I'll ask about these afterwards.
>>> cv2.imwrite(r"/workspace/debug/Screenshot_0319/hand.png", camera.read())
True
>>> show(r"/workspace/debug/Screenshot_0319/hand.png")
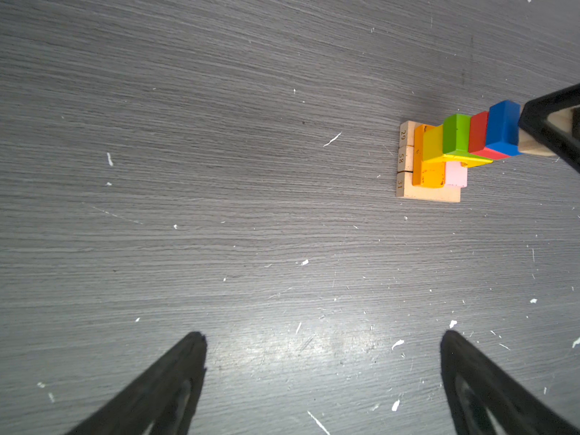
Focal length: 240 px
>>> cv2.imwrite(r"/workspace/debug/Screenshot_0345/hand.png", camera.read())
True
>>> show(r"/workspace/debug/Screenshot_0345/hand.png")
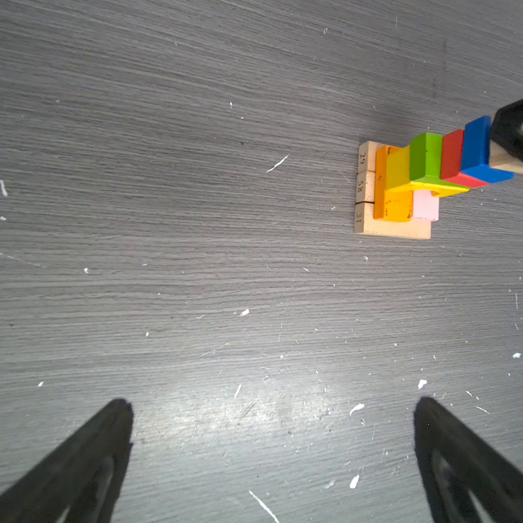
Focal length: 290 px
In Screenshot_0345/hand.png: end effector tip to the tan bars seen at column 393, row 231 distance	21.3 centimeters
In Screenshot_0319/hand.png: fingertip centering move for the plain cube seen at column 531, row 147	14.8 centimeters right and 4.7 centimeters up
